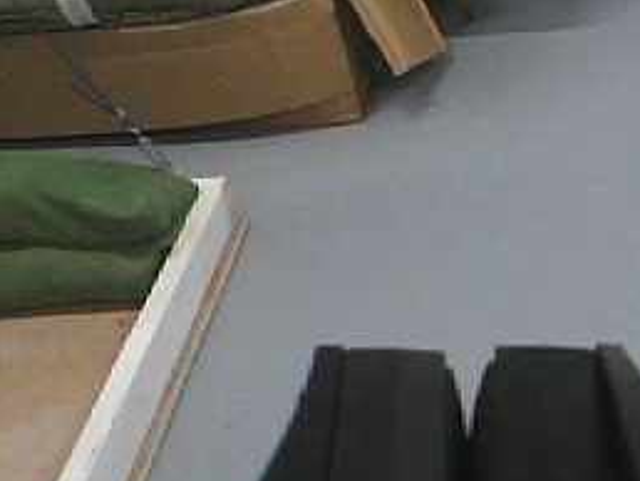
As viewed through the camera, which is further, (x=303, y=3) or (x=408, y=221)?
(x=303, y=3)

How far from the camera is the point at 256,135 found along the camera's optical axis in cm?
215.0

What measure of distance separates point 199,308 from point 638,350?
23.64 inches

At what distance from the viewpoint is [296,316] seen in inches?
66.51

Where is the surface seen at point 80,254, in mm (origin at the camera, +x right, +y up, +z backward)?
(-318, -16, -1716)

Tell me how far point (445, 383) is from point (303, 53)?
192.6 cm

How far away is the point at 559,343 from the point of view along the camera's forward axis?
1453 mm

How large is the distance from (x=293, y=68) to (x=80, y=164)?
1.413 feet

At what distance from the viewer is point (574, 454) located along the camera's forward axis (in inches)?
4.51

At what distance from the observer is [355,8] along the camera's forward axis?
79.83 inches

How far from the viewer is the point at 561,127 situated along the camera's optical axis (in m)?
1.979

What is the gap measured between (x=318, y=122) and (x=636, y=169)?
1.888 feet

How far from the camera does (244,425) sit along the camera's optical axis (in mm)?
1524

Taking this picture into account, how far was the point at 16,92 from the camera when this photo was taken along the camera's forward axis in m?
2.169

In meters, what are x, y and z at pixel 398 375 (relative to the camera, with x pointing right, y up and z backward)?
(0.008, -0.014, -0.127)

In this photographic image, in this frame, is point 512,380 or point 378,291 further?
point 378,291

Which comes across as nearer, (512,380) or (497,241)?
(512,380)

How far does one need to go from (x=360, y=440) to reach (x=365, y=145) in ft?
6.358

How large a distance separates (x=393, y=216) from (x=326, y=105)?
333mm

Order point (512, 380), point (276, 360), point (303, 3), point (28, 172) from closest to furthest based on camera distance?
1. point (512, 380)
2. point (276, 360)
3. point (28, 172)
4. point (303, 3)

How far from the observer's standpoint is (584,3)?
236.4cm

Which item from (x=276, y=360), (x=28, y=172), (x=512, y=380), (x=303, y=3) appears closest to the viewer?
(x=512, y=380)

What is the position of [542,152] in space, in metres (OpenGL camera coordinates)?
(0.352, 0.138, -1.924)
